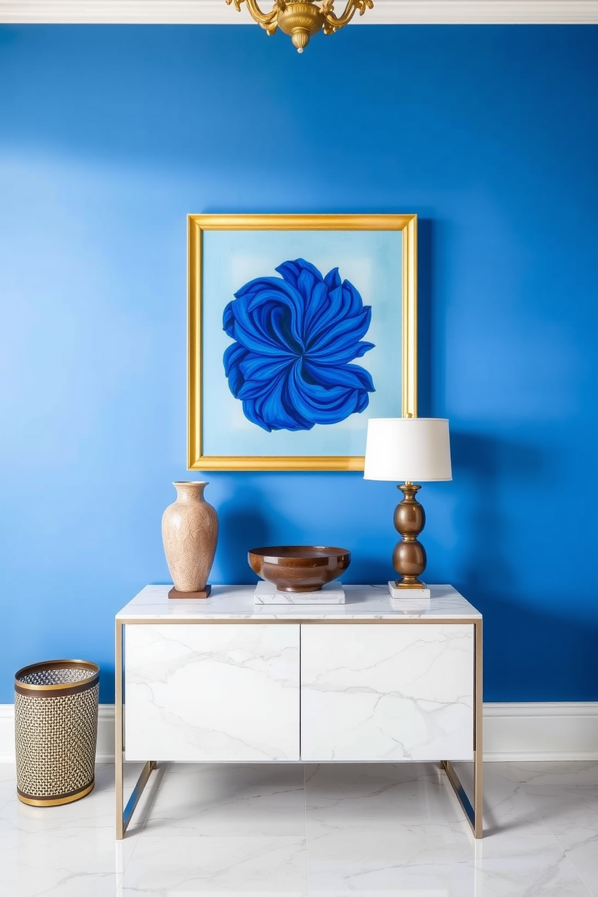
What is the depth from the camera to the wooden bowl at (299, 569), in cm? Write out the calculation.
Edges: (248, 563), (350, 563)
Physical size parallel to the image plane ≈ 32.8 cm
Apparent size = 350 - 248 = 102 px
Focal length ≈ 690 px
Distance = focal length × physical size / apparent size = 690 × 32.8 / 102 = 221.9 cm
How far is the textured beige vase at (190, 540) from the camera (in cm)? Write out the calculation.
Edges: (190, 481), (190, 598)
Physical size parallel to the image plane ≈ 39.5 cm
Apparent size = 598 - 481 = 117 px
Distance = focal length × physical size / apparent size = 690 × 39.5 / 117 = 232.9 cm
